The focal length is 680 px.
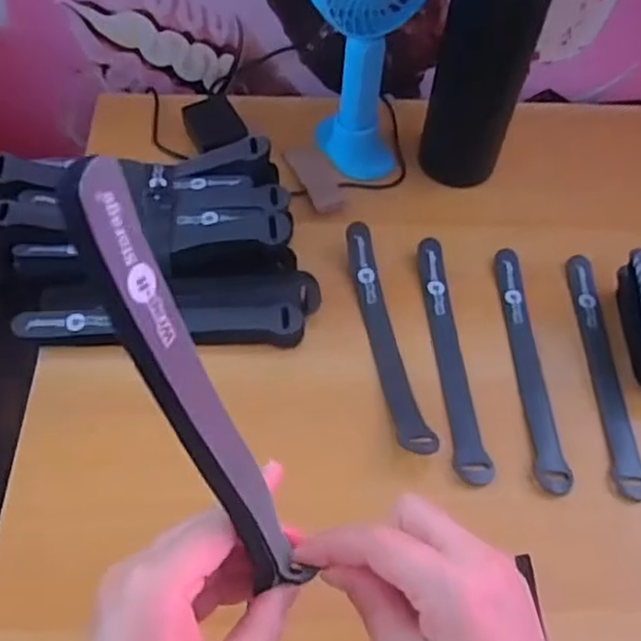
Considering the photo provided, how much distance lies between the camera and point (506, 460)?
0.45 metres

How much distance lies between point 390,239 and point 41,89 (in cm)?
42.5

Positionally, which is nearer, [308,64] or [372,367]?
[372,367]

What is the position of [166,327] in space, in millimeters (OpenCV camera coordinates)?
(-53, 2, 234)

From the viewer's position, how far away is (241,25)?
0.66 metres

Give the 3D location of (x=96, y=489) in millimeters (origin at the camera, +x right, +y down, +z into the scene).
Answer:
(-148, 112, 447)

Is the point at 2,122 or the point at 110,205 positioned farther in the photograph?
the point at 2,122

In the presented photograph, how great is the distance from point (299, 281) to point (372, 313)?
0.06 metres

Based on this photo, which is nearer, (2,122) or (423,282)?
(423,282)

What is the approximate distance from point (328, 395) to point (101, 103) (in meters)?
0.40

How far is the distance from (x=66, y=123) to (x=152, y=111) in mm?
137

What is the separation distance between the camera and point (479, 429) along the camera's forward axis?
465mm

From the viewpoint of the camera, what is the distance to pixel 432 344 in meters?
0.51

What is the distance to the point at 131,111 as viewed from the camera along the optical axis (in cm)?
66.8

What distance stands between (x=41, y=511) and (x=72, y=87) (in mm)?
475

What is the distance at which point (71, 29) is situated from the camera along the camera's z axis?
67.4cm

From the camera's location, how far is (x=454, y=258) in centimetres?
56.0

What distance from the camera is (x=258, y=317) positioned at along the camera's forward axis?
0.49 m

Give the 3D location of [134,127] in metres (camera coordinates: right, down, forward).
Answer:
(-0.180, -0.187, 0.655)

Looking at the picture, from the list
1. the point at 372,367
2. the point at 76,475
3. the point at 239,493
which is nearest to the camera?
the point at 239,493

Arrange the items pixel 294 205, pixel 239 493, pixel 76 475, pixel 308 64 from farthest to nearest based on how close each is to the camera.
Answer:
1. pixel 308 64
2. pixel 294 205
3. pixel 76 475
4. pixel 239 493

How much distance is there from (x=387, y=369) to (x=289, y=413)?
7.8 cm

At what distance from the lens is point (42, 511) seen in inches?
16.75
